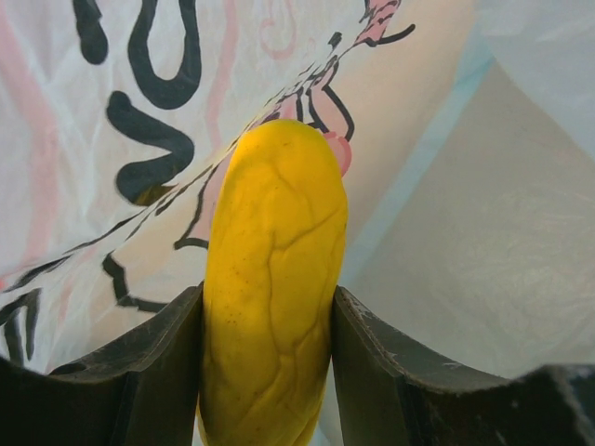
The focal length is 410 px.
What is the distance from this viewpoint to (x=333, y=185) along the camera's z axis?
115mm

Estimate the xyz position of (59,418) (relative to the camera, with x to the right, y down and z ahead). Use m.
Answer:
(-0.028, 0.023, 0.045)

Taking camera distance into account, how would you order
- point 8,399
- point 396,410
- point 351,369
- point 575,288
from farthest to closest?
point 575,288 → point 351,369 → point 396,410 → point 8,399

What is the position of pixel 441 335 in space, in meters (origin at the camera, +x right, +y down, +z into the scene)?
(0.083, 0.066, 0.237)

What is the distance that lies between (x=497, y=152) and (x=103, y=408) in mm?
245

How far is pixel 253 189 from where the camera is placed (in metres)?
0.108

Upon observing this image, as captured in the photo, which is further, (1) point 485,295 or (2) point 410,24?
(2) point 410,24

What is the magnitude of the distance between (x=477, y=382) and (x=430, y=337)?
0.187 m

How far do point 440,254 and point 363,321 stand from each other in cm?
15.7

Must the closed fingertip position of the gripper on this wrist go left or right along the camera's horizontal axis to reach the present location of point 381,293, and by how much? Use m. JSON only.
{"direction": "right", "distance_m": 0.063}

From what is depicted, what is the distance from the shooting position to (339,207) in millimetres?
116

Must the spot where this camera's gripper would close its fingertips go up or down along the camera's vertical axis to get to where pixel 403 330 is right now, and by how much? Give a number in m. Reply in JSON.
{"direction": "down", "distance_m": 0.037}

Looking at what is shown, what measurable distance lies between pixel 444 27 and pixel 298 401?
255mm

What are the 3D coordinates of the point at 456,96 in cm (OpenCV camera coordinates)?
(9.9, -7.9, 25.7)

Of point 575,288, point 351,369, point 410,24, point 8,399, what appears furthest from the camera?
point 410,24

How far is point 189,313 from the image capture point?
109mm

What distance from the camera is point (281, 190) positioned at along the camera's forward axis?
108mm

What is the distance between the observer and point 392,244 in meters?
0.259

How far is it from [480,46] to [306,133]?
198 millimetres

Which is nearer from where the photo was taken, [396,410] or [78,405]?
[78,405]

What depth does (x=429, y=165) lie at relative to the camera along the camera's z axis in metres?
0.258

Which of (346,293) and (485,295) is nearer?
(346,293)

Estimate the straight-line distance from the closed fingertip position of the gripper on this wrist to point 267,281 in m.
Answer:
0.042

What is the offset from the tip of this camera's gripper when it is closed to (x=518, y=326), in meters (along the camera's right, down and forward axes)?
(0.129, 0.027, 0.074)

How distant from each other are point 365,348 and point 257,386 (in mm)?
36

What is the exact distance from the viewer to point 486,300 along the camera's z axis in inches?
9.05

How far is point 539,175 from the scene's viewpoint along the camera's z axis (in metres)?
0.229
